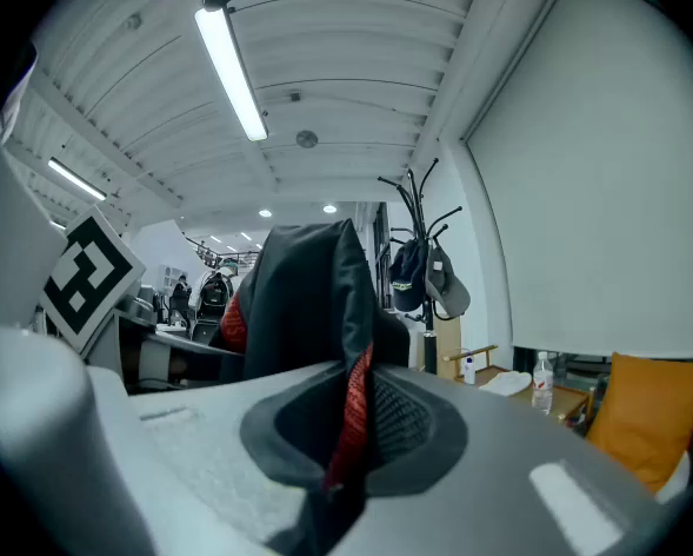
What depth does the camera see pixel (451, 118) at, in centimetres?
roughly 108.6 cm
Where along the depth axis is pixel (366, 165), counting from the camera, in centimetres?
roughly 211.7 cm
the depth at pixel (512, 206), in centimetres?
roughly 88.8 cm
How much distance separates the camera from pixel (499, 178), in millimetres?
roughly 957 mm
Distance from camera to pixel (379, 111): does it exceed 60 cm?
yes
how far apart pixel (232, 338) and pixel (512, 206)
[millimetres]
roughly 1552 mm
